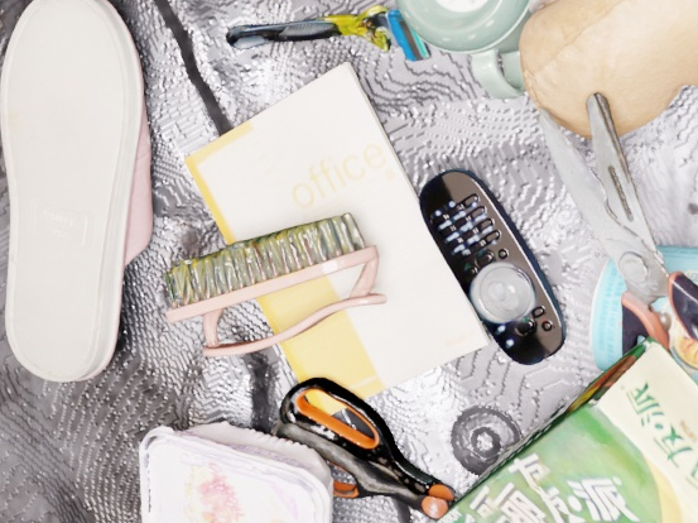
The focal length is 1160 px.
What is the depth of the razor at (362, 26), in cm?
75.0
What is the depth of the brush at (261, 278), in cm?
75.7
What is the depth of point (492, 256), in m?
0.73
